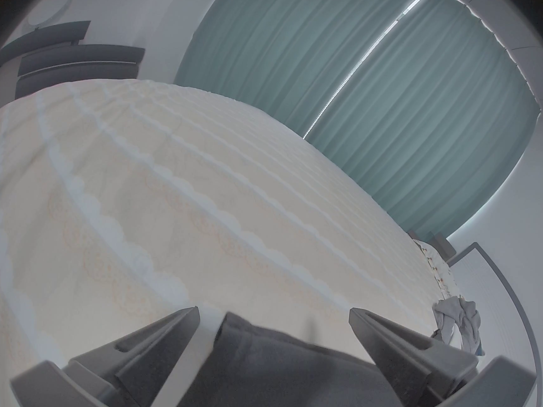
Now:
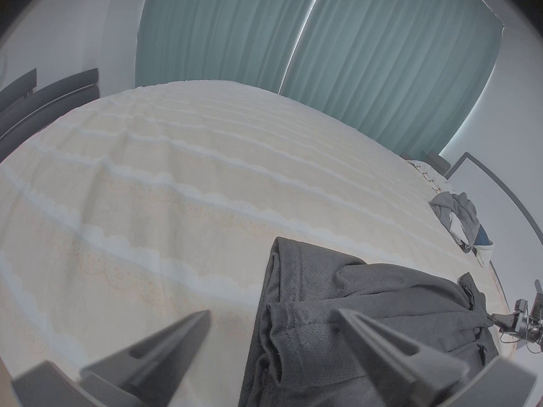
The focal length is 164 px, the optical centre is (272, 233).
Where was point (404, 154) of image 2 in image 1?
[411, 231]
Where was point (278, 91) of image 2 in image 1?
[304, 135]
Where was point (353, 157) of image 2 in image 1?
[367, 245]
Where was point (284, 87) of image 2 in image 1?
[311, 132]
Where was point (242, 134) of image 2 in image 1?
[202, 186]
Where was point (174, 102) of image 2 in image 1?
[160, 109]
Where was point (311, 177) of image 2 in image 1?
[284, 313]
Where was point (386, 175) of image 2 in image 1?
[399, 274]
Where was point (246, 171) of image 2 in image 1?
[140, 291]
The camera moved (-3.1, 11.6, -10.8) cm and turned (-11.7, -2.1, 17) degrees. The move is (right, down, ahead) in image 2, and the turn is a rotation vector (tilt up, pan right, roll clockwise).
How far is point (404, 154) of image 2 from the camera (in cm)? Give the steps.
Same point in image 1: (411, 231)
Lens distortion: too large to triangulate
Depth by eye: about 122.5 cm
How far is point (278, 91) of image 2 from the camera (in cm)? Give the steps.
Same point in image 1: (304, 135)
Lens distortion: too large to triangulate
Depth by eye: about 108.7 cm
